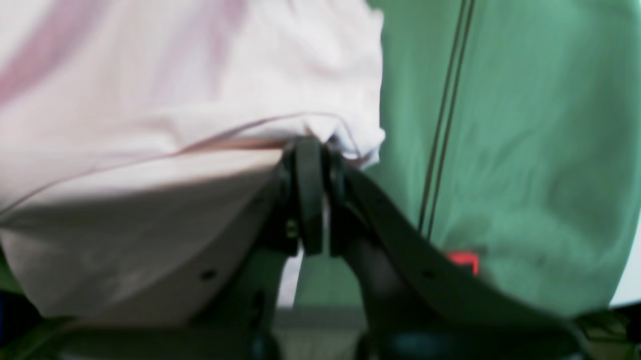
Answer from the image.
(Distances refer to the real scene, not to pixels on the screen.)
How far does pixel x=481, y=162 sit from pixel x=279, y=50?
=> 17cm.
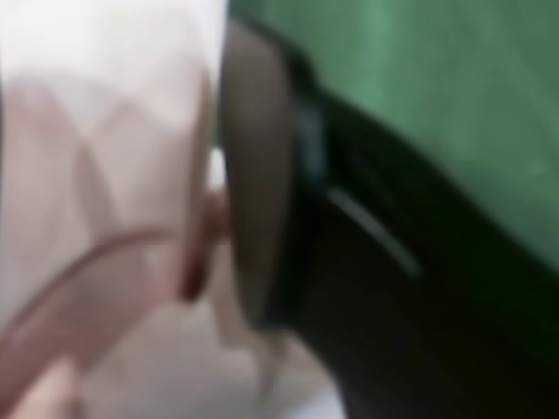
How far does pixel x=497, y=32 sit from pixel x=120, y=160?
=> 8cm.
